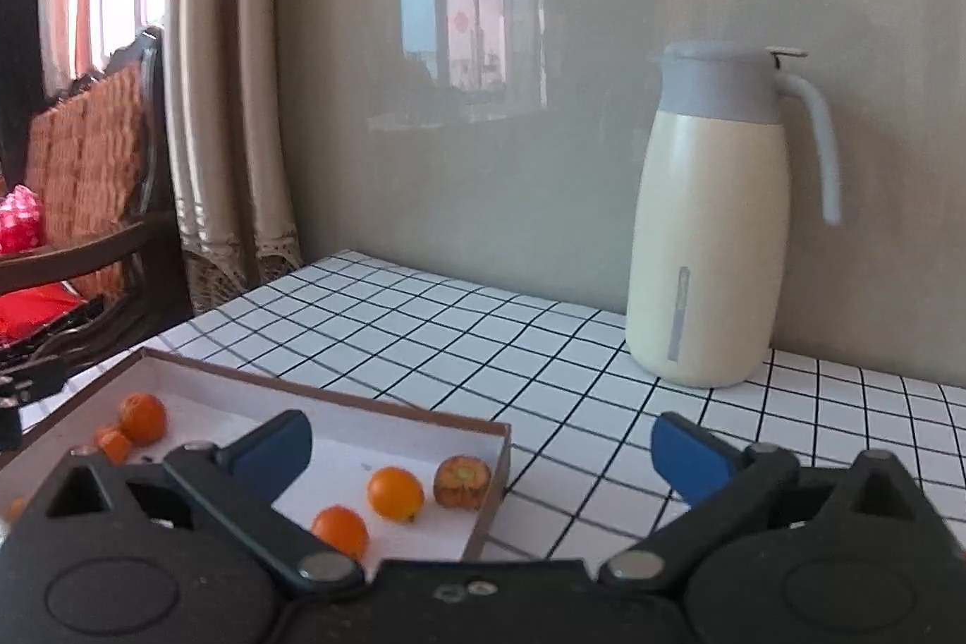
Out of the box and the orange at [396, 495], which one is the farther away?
the box
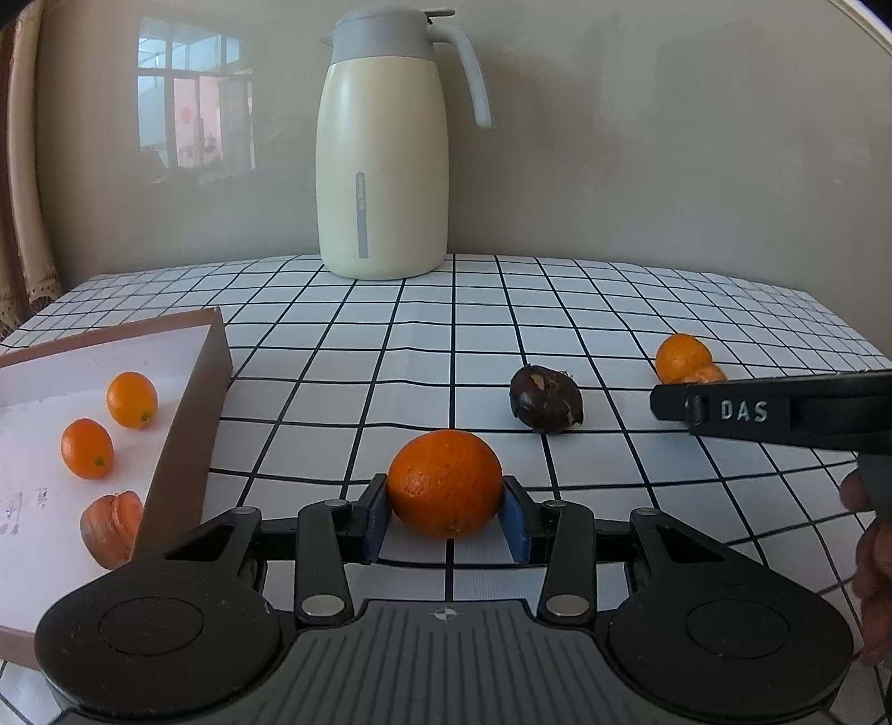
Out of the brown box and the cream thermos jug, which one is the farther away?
the cream thermos jug
